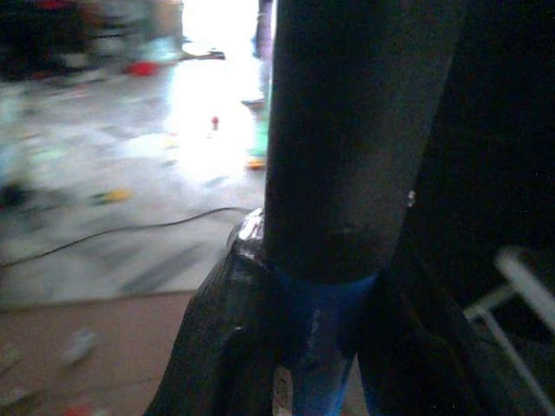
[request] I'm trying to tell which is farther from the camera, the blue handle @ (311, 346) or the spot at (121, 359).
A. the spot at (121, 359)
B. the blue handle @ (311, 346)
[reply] A.
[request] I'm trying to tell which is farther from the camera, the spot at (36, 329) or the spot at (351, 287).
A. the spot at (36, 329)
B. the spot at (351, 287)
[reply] A.
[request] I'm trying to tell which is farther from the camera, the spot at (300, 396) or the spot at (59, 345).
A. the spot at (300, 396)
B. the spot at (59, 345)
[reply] B.
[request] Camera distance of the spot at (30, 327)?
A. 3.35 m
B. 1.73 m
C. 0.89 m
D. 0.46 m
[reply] C.
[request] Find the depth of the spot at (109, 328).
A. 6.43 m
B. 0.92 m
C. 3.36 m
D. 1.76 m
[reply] B.
